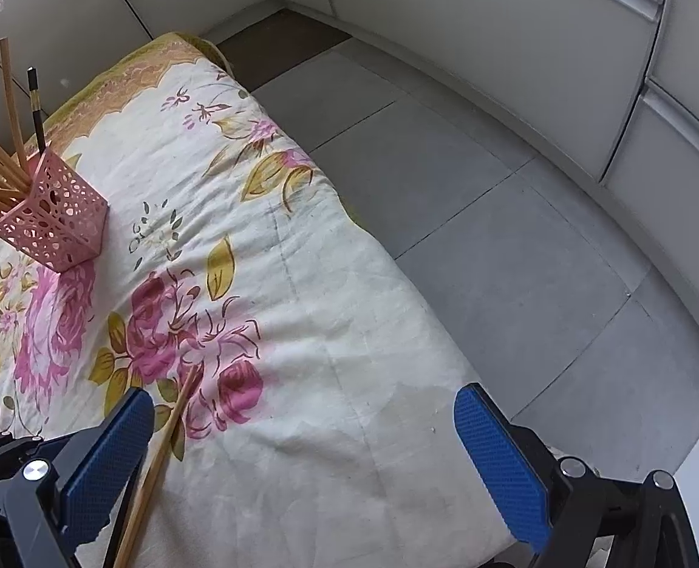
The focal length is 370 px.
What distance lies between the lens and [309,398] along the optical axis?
0.674 ft

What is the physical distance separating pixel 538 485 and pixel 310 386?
157 mm

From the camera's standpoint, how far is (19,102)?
0.675 meters

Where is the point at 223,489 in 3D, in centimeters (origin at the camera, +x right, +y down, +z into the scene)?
(-7.3, 12.4, 19.1)

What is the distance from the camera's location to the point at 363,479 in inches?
7.10

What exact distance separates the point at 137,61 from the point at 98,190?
0.280 meters

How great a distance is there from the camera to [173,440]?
0.687ft

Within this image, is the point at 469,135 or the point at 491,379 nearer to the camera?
the point at 491,379

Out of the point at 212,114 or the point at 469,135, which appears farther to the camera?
the point at 469,135

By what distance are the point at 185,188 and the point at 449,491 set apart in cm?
30.5

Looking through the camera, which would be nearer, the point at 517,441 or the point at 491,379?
the point at 517,441

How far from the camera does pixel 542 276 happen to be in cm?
53.0

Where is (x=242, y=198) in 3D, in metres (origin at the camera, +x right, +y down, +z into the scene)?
(-0.082, -0.067, 0.278)

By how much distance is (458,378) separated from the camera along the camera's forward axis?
19.4 centimetres

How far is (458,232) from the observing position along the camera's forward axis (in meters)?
0.586

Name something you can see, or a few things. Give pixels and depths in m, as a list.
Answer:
- table [311,310]: 0.227 m
- grey tiled floor [525,226]: 0.566 m
- bamboo chopstick [156,468]: 0.201 m

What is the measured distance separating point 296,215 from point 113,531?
0.887 feet

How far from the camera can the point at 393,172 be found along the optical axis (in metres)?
0.657
